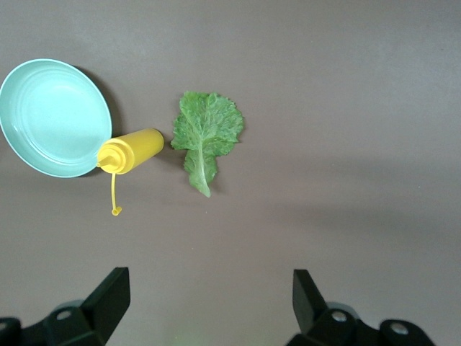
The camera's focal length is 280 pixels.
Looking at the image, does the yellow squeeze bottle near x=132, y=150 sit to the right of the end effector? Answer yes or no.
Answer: no
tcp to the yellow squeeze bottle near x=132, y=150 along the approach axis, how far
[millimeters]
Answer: 209 millimeters
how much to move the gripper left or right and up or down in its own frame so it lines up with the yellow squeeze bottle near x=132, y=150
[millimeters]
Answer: left 117 millimeters, up 67 millimeters
